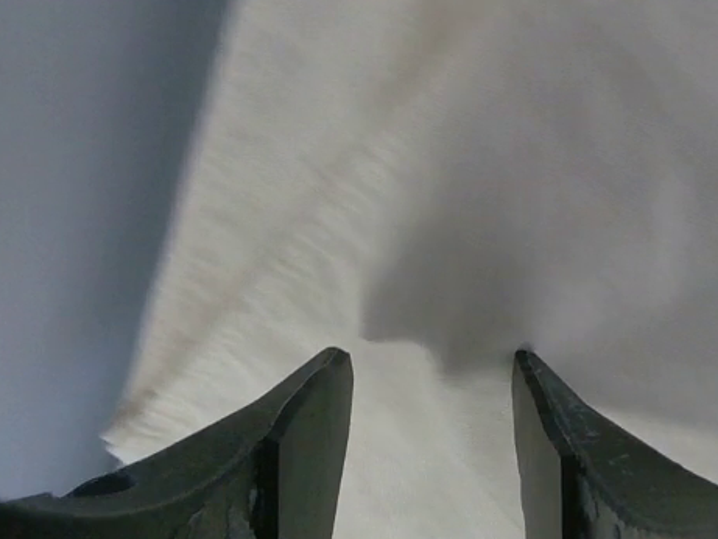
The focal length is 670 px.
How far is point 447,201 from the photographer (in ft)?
0.433

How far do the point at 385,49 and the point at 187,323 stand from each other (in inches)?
3.79

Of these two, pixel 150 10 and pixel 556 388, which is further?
pixel 150 10

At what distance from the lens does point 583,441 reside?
88 mm

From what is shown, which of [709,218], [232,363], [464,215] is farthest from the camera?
[232,363]

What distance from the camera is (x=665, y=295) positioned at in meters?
0.119

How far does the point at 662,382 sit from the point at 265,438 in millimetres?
81

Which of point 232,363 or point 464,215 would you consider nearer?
point 464,215

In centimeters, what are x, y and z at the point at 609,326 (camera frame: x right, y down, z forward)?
(5.0, 1.1, 12.8)

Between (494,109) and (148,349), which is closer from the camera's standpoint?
(494,109)

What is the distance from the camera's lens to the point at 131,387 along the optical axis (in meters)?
0.211

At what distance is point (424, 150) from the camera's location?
0.129 metres

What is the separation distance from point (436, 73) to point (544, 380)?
5.8 cm

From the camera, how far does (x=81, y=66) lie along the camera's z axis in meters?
0.155

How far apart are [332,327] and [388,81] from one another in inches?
2.43

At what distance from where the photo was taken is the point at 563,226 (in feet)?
0.402

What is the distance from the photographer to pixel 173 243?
174 millimetres

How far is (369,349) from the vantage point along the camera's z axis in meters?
0.160

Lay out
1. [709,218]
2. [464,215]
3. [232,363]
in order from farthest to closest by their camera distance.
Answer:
[232,363] → [464,215] → [709,218]

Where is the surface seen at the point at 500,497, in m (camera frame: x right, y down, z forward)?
(0.036, 0.057, 0.163)

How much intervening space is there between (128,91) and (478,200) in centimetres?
8.3

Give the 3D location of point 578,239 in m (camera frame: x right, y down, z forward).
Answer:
(0.041, -0.006, 0.122)

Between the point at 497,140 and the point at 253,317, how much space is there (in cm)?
8.1
